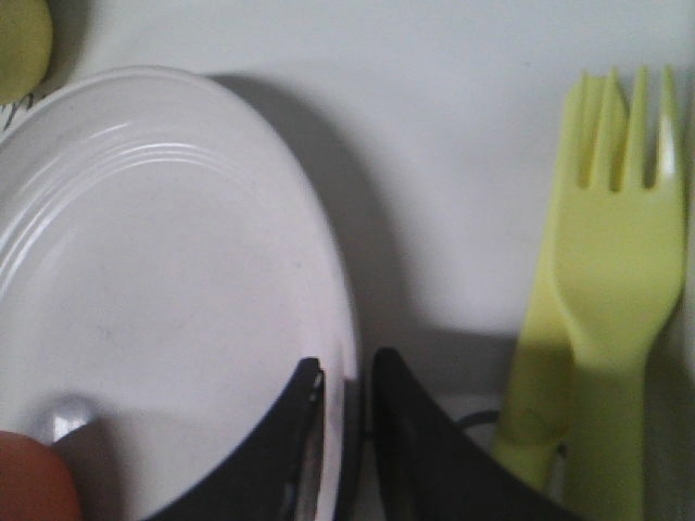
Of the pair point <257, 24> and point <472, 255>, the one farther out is point <257, 24>.
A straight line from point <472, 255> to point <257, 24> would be 0.11 m long.
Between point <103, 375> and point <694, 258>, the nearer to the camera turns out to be point <694, 258>.
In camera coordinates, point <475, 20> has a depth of 0.14 m.
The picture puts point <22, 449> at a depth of 0.15 m.
